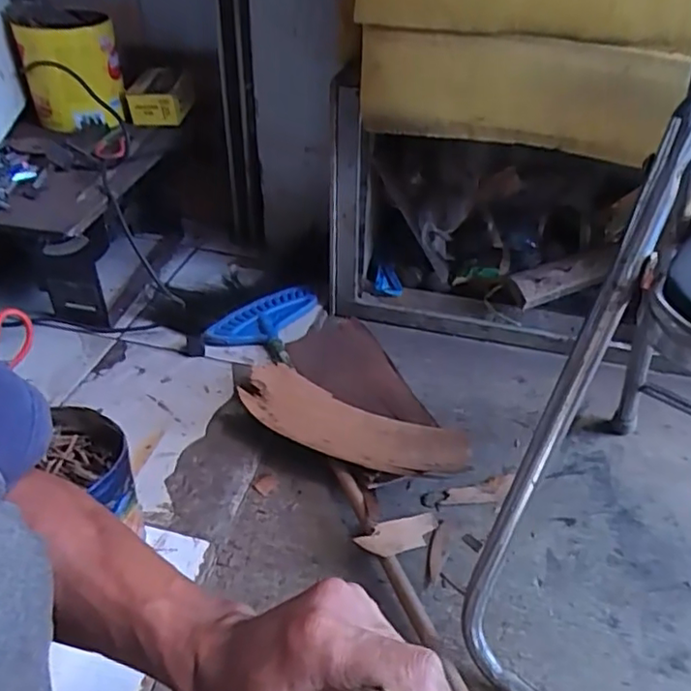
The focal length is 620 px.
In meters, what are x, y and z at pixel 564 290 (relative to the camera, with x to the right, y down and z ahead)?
(0.352, -0.088, 0.993)

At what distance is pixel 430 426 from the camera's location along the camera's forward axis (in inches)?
33.80

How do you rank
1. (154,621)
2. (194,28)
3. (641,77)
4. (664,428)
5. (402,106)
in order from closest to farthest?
(154,621) → (641,77) → (402,106) → (664,428) → (194,28)

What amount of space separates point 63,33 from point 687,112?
0.854 meters

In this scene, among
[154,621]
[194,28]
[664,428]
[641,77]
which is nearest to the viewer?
[154,621]

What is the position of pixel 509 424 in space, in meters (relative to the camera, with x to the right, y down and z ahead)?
(0.236, 0.113, 0.889)

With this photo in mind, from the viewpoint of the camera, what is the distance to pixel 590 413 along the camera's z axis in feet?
3.011

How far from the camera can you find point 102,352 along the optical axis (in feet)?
3.174

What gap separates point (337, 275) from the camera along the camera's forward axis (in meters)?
1.039

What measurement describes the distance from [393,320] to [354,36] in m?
0.436

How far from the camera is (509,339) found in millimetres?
1010

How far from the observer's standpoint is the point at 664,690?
0.616 metres

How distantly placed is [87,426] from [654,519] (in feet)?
2.253

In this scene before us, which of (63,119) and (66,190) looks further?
(63,119)

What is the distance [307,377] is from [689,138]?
619 mm

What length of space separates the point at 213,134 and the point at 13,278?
16.51 inches

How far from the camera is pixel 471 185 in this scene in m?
1.026

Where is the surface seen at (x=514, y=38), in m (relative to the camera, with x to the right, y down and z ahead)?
(0.191, -0.347, 0.698)

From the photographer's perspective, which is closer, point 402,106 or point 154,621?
point 154,621

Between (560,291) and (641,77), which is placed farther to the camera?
(560,291)

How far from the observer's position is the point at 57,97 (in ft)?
3.006

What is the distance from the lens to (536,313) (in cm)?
103.9

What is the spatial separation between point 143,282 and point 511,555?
72.3cm
